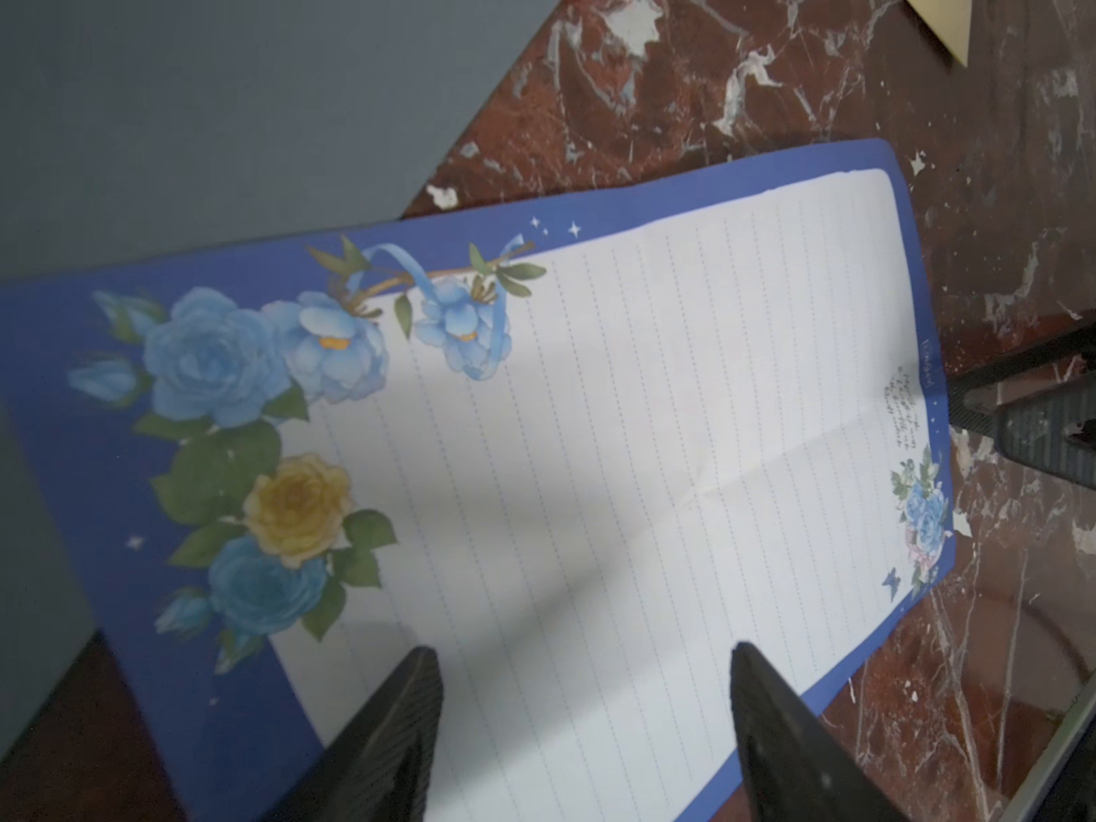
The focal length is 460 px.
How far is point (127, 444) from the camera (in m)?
0.075
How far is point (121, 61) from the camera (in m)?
0.075
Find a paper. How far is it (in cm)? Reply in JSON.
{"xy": [612, 464], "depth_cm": 12.3}
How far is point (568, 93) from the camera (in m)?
0.118
